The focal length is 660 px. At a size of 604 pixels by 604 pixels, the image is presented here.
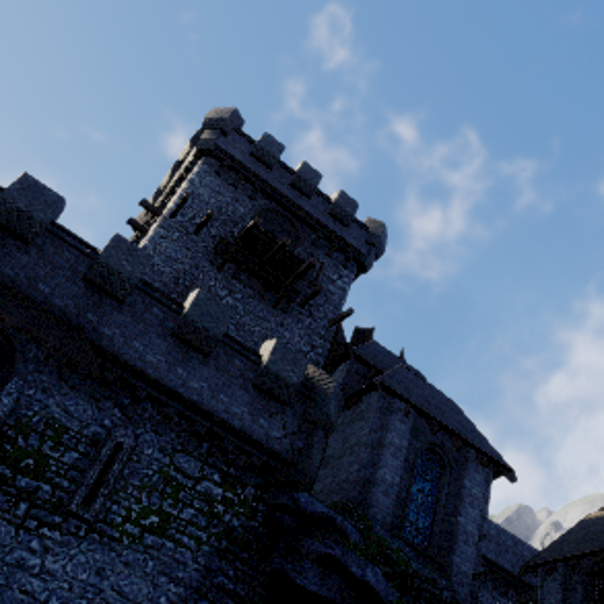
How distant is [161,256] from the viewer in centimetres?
2911

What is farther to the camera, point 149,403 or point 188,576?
point 149,403

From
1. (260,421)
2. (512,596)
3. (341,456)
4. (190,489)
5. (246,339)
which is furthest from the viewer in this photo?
(512,596)

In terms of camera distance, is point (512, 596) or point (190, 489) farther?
point (512, 596)

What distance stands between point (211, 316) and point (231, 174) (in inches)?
569

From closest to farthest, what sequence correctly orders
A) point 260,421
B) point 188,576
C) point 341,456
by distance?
point 188,576, point 260,421, point 341,456

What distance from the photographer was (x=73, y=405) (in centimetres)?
1840

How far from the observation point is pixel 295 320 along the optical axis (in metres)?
31.5

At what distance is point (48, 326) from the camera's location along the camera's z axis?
59.4 ft

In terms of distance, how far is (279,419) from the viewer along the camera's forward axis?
21.2 m

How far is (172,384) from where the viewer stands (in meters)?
19.8

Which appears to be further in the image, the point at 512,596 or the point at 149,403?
the point at 512,596

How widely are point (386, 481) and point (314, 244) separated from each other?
15203mm

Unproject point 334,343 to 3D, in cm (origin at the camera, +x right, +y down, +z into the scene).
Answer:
(187, 222, 3450)

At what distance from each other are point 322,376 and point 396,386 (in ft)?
11.8

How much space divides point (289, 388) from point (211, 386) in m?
2.58

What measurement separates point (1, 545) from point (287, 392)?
8.92 meters

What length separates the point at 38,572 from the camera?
52.9 feet

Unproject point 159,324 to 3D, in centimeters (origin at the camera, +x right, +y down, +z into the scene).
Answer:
(-423, 73, 2048)

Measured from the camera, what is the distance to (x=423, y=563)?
21.8m

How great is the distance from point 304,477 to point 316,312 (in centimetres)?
1289

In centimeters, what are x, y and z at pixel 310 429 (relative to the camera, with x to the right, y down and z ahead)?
(36, 422, 2161)

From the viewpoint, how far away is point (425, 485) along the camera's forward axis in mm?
24030
